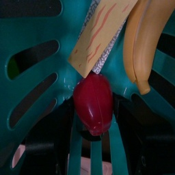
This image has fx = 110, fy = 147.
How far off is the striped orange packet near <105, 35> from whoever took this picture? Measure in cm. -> 11.1 centimeters
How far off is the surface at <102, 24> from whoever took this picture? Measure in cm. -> 11.0 centimeters
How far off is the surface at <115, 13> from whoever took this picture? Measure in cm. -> 10.6 centimeters
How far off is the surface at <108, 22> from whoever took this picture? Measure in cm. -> 10.8 centimeters
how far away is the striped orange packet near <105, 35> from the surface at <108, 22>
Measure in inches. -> 0.4 inches
